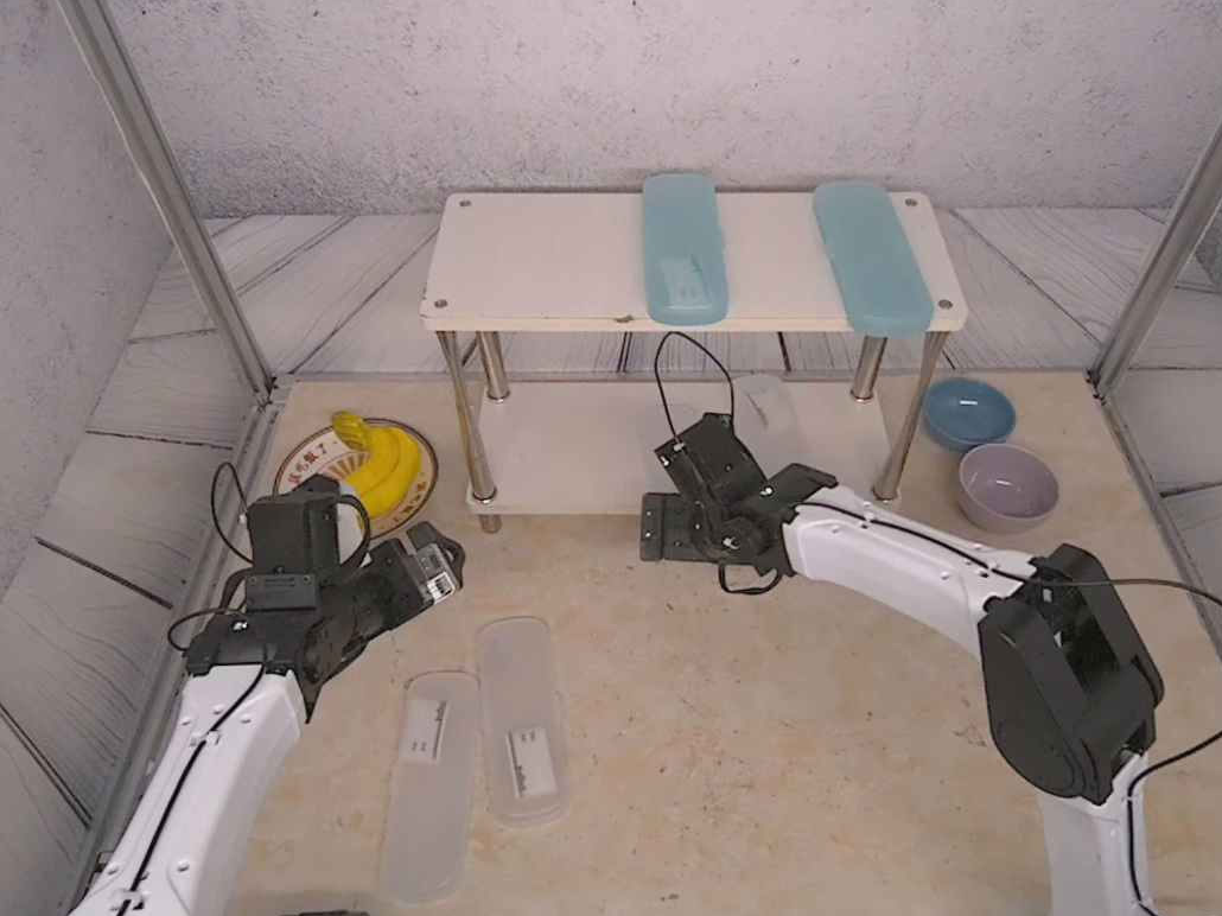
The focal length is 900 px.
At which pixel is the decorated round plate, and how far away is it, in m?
(319, 453), 1.145 m
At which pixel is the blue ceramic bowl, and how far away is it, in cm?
(962, 414), 116.9 cm
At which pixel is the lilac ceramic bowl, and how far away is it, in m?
(1003, 488), 1.077 m
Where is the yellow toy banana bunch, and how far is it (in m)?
(384, 470), 1.065 m
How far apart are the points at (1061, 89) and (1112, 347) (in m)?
0.41
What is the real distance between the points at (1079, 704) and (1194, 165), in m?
0.79
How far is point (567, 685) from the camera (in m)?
0.94
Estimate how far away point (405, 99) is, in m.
0.97
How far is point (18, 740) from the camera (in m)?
0.79
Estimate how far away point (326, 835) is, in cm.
85.0
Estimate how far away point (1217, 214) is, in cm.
104.3
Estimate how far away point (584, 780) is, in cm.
88.2
